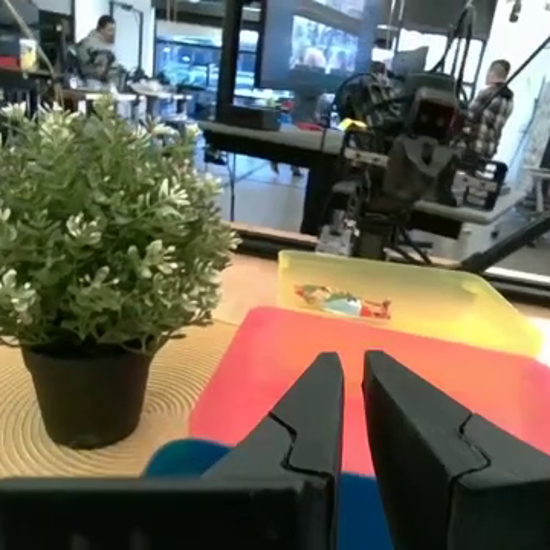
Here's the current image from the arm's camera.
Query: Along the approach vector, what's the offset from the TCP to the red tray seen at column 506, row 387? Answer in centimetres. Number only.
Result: 24.5
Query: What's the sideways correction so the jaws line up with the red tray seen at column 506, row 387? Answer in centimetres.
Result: 15.2 to the right
